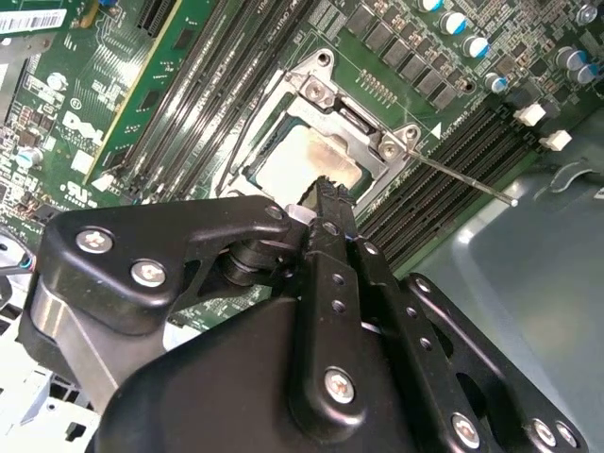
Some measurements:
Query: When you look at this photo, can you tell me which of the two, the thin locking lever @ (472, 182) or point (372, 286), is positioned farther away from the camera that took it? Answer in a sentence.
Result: Depth comparison of the thin locking lever @ (472, 182) and point (372, 286): the farther is the thin locking lever @ (472, 182).
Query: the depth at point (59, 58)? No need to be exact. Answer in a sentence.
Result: From where the picture was taken, point (59, 58) is about 17 cm away.
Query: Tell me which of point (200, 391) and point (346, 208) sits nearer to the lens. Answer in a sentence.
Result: Looking at point (200, 391) and point (346, 208), the camera sits closer to point (200, 391).
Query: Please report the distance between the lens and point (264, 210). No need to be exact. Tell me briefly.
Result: Measured from the camera, point (264, 210) is 11 cm away.
